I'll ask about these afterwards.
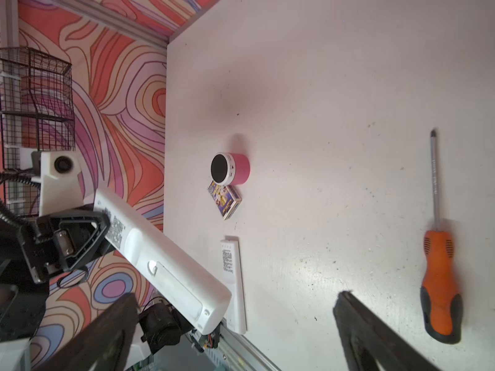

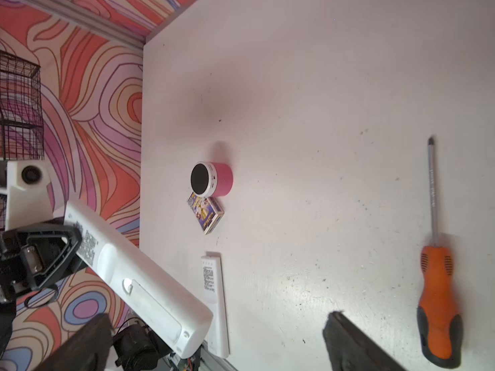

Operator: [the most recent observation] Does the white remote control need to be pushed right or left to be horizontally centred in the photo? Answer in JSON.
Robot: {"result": "right"}
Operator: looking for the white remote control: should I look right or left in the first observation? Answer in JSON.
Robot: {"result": "left"}
